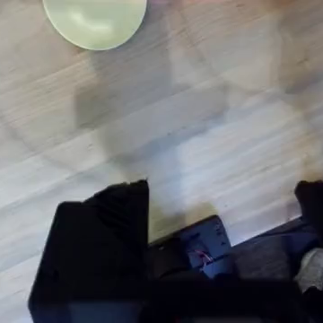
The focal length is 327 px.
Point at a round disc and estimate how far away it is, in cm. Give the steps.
Pixel: (95, 20)
Opposite edges: (52, 25), (140, 25)
Span in the image = 140 - 52 = 88 px
True span: about 10.0 cm
Distance = focal length * true span / span in the image = 327 * 10.0 / 88 = 37.2 cm
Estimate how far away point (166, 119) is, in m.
0.435
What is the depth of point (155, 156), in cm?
45.2
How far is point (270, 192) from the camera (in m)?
0.503
